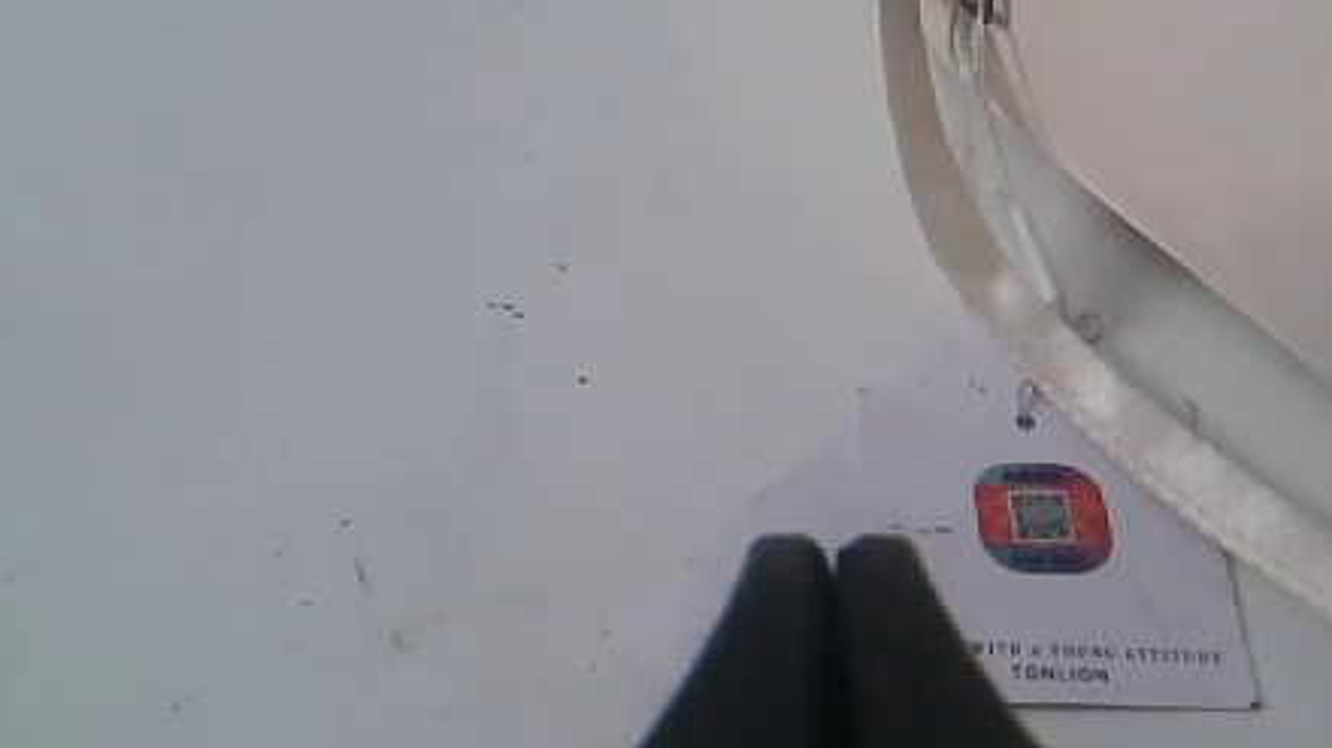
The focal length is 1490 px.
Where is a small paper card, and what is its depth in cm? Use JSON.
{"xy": [1073, 564], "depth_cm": 28.0}
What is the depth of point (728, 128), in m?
0.38
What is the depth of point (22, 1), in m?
0.41
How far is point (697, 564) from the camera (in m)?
0.28
